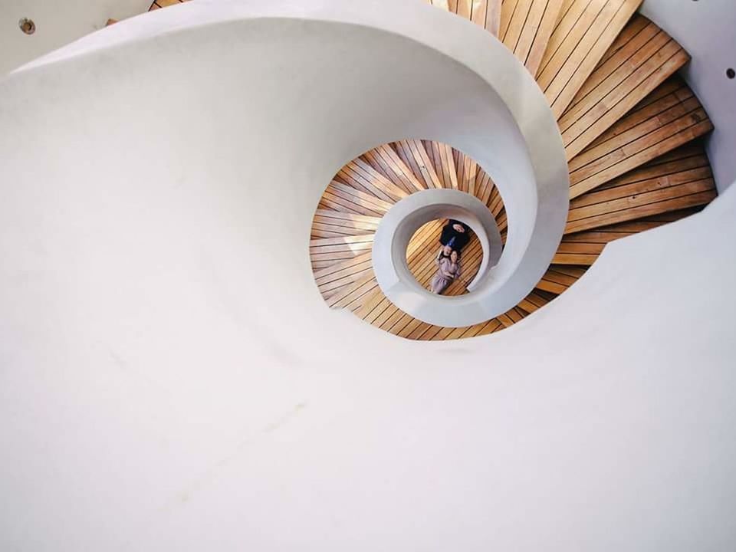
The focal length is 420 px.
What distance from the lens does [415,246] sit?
302 inches

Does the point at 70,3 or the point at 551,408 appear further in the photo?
the point at 70,3

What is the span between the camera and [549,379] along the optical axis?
1097 millimetres

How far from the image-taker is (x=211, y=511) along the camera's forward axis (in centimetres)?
81

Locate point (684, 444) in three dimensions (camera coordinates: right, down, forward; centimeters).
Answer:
(57, 30, 77)

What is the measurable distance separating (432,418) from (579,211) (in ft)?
11.6

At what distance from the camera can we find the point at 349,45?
6.01 ft

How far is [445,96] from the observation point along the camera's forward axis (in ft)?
8.42

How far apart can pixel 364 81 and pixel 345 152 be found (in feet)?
2.47

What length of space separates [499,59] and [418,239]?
17.9 ft

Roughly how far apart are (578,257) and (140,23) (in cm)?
407

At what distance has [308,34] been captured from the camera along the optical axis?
1.67 m

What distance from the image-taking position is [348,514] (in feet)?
2.76

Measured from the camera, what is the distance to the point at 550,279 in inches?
178

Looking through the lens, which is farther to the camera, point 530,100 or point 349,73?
point 530,100

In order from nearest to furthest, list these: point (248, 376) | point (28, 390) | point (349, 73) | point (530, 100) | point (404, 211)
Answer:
point (28, 390)
point (248, 376)
point (349, 73)
point (530, 100)
point (404, 211)

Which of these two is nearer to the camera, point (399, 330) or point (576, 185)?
point (576, 185)

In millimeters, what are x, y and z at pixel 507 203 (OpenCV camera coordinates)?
(1390, -728, 4245)

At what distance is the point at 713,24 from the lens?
305 centimetres

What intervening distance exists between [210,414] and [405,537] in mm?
519

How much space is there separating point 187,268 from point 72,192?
0.35 meters

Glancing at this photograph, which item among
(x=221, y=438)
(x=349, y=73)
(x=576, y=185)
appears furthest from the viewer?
(x=576, y=185)

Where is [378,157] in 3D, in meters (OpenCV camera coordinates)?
(0.14, -1.65, 5.81)
